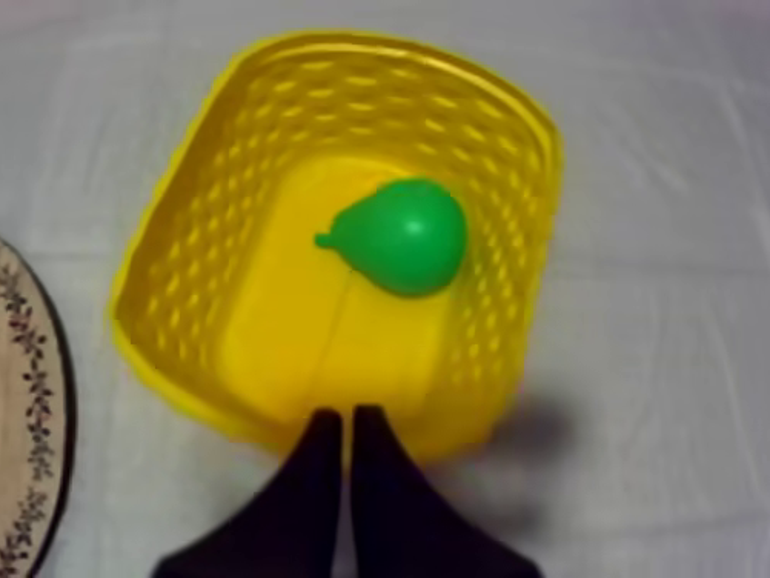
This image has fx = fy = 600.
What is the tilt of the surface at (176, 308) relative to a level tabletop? 79 deg
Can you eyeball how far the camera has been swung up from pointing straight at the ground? 20 deg
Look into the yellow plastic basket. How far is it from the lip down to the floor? 4.1in
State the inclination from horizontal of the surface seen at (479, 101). 82 deg
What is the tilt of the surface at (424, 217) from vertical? 80 deg
